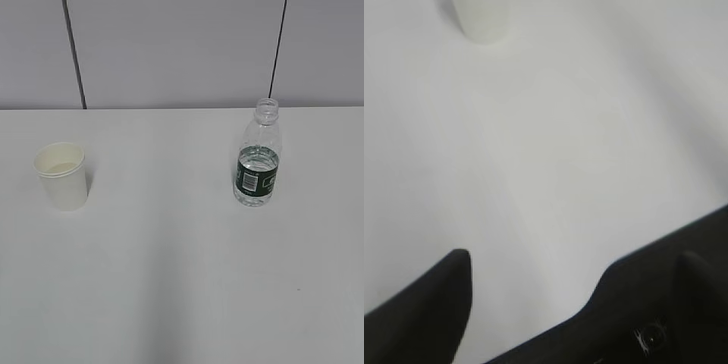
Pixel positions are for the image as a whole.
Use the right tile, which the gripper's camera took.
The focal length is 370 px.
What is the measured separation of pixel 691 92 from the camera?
0.406 meters

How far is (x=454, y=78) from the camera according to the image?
399 millimetres

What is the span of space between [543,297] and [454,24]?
31.8 centimetres

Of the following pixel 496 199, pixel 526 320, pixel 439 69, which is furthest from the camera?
pixel 439 69

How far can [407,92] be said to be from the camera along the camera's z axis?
1.275 feet

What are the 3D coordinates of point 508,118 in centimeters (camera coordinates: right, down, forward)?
(-3.8, -6.5, 38.1)

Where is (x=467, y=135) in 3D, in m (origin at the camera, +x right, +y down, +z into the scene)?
(-0.077, -0.046, 0.370)

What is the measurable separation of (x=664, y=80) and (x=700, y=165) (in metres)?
0.110

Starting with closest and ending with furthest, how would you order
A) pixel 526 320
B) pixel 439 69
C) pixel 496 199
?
pixel 526 320 < pixel 496 199 < pixel 439 69

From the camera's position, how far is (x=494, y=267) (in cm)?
31.7

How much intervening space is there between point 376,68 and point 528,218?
22.9cm

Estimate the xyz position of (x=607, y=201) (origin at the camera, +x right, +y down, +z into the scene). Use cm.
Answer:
(5.8, 1.8, 34.6)

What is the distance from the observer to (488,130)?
374 millimetres

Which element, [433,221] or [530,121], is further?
[530,121]

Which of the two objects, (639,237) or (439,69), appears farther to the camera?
(439,69)

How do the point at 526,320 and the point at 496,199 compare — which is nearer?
the point at 526,320

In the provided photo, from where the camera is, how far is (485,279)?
0.312 m

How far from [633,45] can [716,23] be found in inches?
4.78

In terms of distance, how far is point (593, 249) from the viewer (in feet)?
1.070

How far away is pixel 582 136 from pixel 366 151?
20.4cm

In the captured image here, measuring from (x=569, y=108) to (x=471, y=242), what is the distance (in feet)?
0.555

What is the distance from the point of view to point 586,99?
0.395 m

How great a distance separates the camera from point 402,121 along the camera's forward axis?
0.374 m
